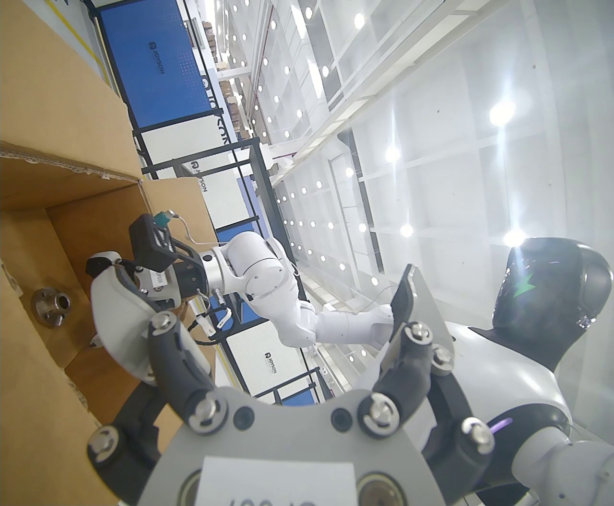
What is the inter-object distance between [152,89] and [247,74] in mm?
6180

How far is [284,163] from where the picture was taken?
7508mm

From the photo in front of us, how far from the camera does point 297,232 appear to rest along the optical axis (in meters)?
8.574

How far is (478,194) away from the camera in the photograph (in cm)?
371.6

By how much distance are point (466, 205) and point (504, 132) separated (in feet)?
3.958

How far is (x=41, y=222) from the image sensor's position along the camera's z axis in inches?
12.64

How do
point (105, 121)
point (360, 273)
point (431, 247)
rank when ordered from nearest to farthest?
point (105, 121) → point (431, 247) → point (360, 273)

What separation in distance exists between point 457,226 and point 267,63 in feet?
23.287

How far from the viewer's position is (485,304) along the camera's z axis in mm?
4039

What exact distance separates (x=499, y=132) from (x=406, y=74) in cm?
210.4

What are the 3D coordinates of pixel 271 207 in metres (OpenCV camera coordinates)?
(-0.100, -0.229, 1.061)

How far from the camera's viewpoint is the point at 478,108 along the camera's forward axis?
3340mm

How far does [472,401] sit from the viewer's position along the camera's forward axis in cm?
32.3

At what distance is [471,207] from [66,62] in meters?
4.990

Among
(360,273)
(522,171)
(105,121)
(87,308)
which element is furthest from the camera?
(360,273)

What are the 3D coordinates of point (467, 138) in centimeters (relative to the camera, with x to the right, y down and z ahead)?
(287.0, -196.4, 361.4)

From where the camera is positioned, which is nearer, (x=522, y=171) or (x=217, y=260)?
(x=217, y=260)

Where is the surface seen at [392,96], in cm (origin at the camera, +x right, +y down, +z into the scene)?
(200.8, -327.0, 451.2)

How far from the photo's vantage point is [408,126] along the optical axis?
441.1 centimetres

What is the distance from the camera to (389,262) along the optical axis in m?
5.811

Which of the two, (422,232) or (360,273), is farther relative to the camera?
(360,273)

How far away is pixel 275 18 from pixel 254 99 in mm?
2307

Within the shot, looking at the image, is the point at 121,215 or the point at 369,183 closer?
the point at 121,215
